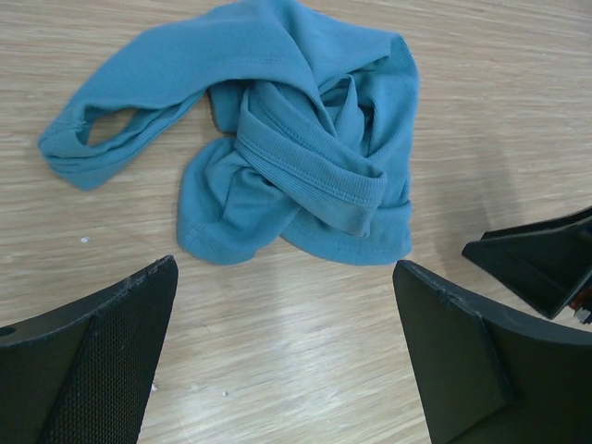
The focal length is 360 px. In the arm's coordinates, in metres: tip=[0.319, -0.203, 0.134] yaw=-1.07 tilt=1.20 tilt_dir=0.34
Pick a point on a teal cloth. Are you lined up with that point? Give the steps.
Teal cloth: at (313, 92)
Where the gripper would land if lowered straight down: (228, 295)
Gap right in the picture: about 0.035 m
Gap up in the picture: about 0.126 m
Picture right, in the arm's axes = (cos(yaw), sin(yaw)) = (cos(-1.07), sin(-1.07)) = (0.480, -0.877)
Picture up, in the arm's axes = (-sin(yaw), cos(yaw)) = (0.877, 0.480)
Move = gap right * picture right + gap up * picture up = 0.035 * (0.480, -0.877) + 0.126 * (0.877, 0.480) = (0.127, 0.030) m
Target = tip + move = (0.319, -0.203) + (0.127, 0.030) = (0.446, -0.173) m
Distance to move = sqrt(0.127^2 + 0.030^2) = 0.130 m
Lined up (within 0.02 m)? 0.130 >= 0.02, so no
